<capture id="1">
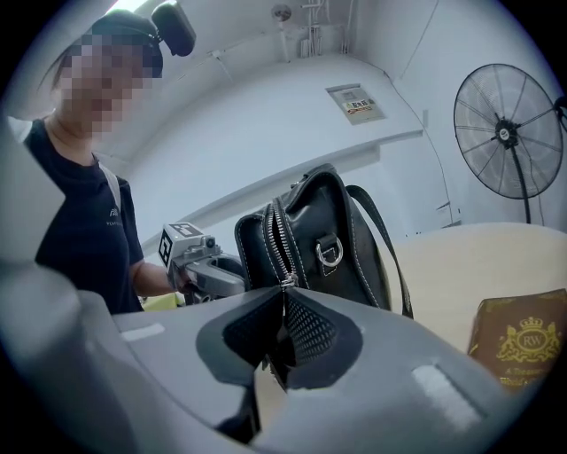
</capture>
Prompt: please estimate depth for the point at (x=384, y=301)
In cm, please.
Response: 10.9

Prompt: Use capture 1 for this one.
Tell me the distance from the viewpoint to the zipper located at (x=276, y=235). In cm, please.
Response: 10.9

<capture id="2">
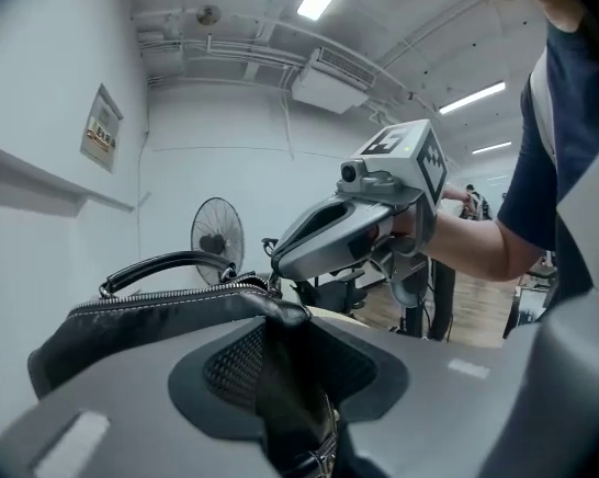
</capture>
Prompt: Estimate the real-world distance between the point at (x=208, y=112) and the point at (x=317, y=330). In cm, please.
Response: 236.5

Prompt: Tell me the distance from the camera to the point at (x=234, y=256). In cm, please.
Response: 143.3

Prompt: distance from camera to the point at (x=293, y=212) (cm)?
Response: 201.7

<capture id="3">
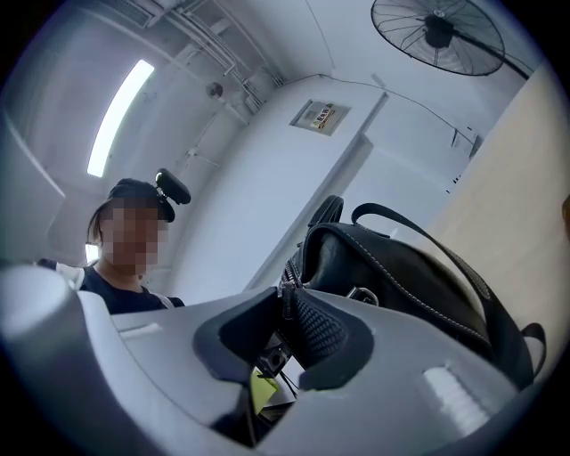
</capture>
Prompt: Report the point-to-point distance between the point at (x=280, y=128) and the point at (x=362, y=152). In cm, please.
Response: 95.0

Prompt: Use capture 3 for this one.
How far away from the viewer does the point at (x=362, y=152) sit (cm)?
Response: 106.2

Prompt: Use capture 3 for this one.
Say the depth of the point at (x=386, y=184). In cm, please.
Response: 93.7

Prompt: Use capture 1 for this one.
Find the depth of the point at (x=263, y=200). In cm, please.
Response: 116.6

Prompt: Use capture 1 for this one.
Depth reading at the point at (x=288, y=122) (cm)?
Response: 104.7

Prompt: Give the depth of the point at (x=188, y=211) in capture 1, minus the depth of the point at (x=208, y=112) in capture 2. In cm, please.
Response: -35.0

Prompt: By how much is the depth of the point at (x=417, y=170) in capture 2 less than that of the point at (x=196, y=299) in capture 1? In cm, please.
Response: 7.1

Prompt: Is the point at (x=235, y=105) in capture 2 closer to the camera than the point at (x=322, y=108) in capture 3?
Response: nope

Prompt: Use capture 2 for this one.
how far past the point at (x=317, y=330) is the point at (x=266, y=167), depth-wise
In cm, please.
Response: 177.2

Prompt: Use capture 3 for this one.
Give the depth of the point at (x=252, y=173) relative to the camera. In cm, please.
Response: 143.7

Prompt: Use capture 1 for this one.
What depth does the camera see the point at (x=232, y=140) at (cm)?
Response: 111.3

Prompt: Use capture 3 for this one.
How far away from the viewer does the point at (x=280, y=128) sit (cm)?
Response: 137.9

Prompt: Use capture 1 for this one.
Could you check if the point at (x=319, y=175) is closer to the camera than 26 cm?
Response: yep

